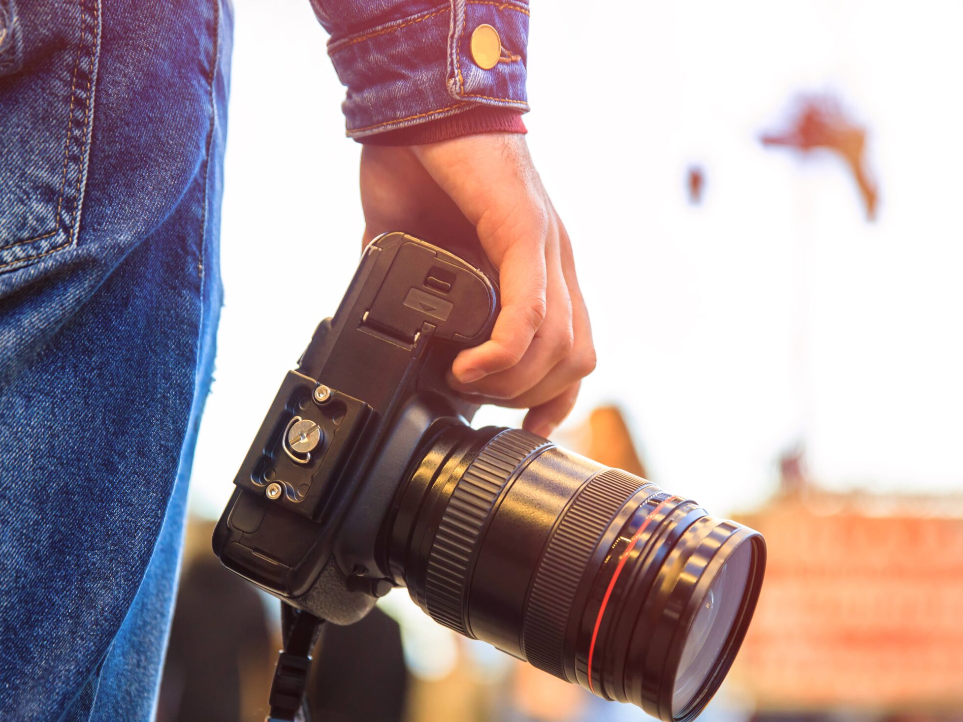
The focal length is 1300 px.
What's the distance from my viewpoint to the surface at 389,463?
(A) 94 centimetres
(B) 51 centimetres
Answer: B
How far off is the lens zoom ring near 570,566 from the dslr camera near 478,505?
(A) 6 centimetres
(B) 4 centimetres
Answer: B
From where this photo was taken, how far away is the red ring on lens near 616,580?
(A) 49 centimetres
(B) 105 centimetres
Answer: A
Length of the straight line joining the red ring on lens near 616,580 and the front lens element near 711,625?
(A) 3 centimetres
(B) 5 centimetres
Answer: B
distance camera the dslr camera
(A) 109 centimetres
(B) 50 centimetres
Answer: B
